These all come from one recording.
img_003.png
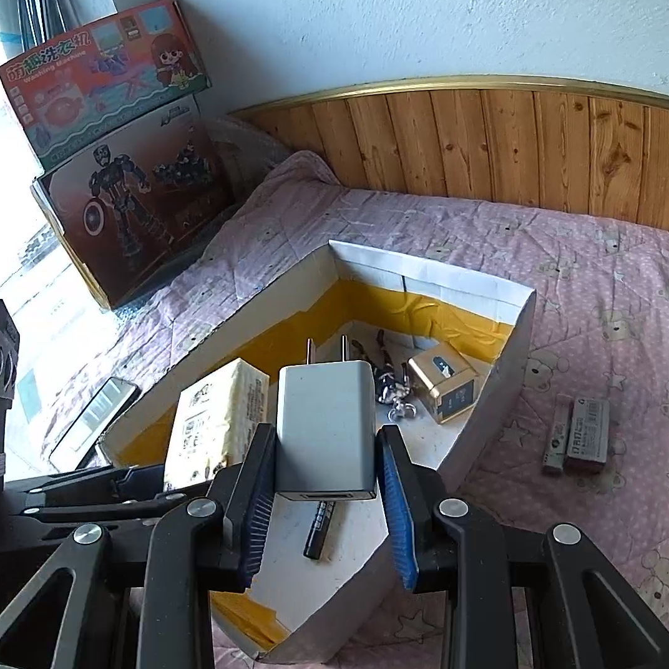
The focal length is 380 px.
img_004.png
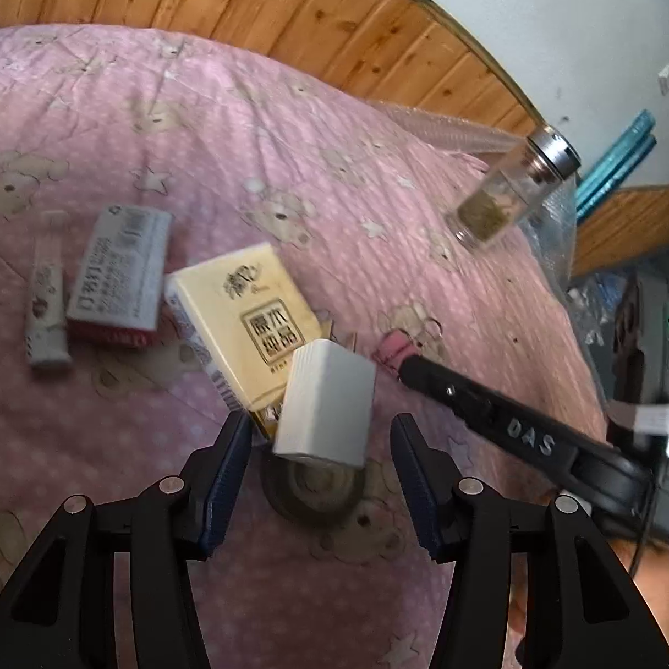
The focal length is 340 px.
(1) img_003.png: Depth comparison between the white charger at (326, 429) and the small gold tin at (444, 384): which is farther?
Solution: The small gold tin
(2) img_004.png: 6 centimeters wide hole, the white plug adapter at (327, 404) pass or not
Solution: Yep
